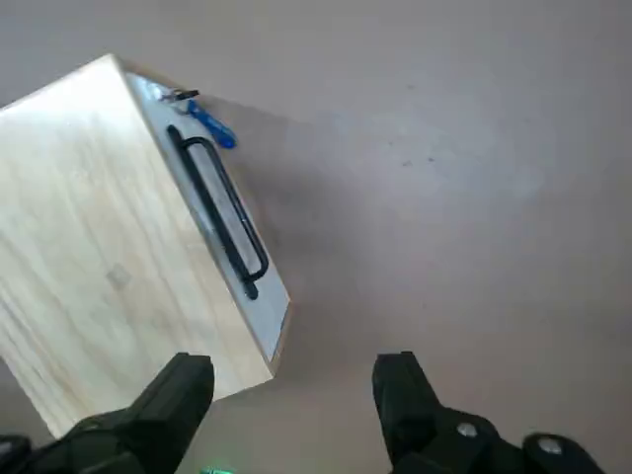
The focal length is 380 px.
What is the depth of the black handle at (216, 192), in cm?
40.2
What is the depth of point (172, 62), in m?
0.528
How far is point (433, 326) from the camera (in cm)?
59.6
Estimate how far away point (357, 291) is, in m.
0.589
